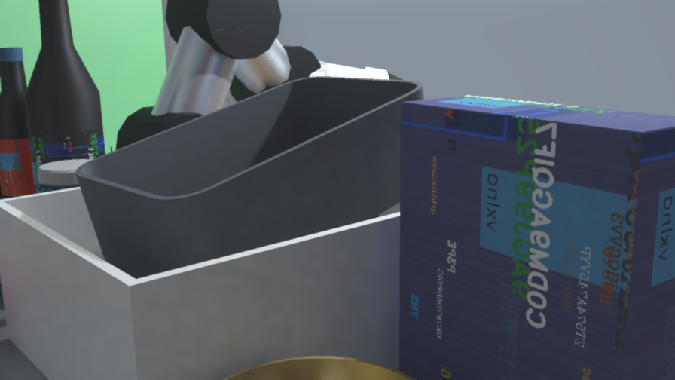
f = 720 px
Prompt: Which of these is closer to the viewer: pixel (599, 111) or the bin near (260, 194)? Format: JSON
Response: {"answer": "pixel (599, 111)"}

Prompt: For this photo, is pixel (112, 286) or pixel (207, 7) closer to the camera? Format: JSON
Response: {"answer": "pixel (112, 286)"}

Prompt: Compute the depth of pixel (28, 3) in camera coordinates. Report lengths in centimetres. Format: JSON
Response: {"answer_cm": 126.3}

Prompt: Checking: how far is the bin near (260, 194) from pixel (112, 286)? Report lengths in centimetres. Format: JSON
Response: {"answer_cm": 11.8}

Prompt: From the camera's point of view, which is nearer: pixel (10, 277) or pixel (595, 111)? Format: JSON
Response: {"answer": "pixel (595, 111)"}

